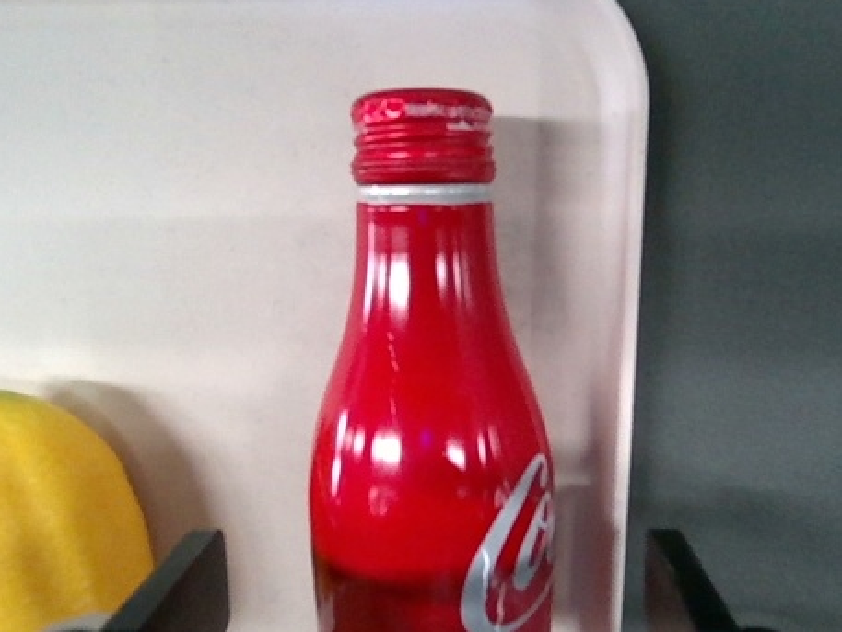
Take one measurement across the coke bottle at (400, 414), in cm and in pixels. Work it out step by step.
Real span ≈ 4.3 cm
Opposite edges: (321, 414), (540, 414)
Span in pixels = 540 - 321 = 219 px
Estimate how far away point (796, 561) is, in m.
0.180
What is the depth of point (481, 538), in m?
0.128
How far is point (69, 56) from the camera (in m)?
0.176
